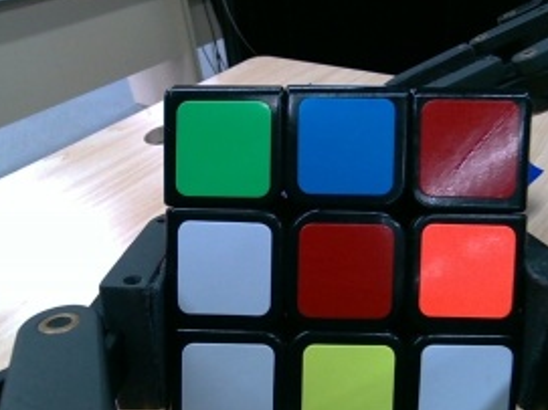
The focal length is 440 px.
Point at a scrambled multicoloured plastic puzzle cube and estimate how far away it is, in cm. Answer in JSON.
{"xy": [344, 188], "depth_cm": 7.5}
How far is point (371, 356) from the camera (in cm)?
7.8
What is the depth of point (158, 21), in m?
1.729
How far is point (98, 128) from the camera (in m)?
2.151
